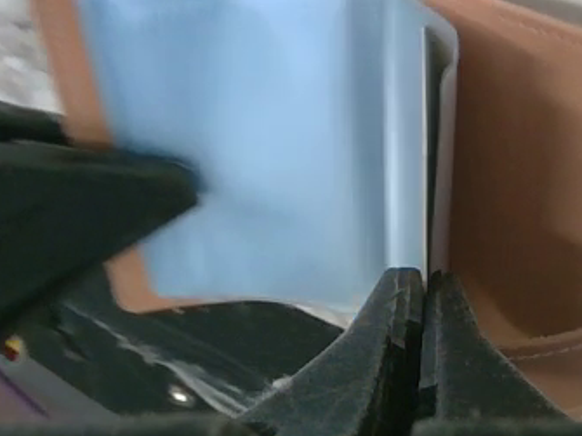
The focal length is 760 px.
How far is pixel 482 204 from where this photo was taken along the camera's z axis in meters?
0.168

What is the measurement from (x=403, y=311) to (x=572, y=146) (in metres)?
0.058

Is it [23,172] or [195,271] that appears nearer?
[23,172]

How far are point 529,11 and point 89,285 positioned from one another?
0.263 meters

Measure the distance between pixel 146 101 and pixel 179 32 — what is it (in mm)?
21

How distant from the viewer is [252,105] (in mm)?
197

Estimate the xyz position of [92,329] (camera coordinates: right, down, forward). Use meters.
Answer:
(-0.089, 0.051, 0.379)

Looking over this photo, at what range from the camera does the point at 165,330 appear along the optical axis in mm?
338

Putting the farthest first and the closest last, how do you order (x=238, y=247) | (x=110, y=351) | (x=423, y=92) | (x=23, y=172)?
1. (x=110, y=351)
2. (x=238, y=247)
3. (x=23, y=172)
4. (x=423, y=92)

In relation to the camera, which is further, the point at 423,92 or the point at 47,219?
the point at 47,219

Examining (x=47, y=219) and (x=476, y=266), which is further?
(x=47, y=219)

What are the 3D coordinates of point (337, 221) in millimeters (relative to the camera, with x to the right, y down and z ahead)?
(13, 1, 203)

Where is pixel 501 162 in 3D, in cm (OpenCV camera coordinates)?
(4.6, -1.2, 16.2)

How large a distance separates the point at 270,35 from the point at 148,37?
0.031 meters

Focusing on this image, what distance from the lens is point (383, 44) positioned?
0.172 metres

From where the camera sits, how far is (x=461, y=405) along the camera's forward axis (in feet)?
0.263

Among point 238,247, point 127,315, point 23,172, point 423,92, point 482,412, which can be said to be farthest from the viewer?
point 127,315

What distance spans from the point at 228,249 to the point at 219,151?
3.0cm

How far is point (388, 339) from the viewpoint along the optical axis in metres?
0.105

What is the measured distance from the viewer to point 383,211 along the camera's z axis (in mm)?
193

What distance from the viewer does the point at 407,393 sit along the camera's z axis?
0.302ft

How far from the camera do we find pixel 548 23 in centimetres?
14.5
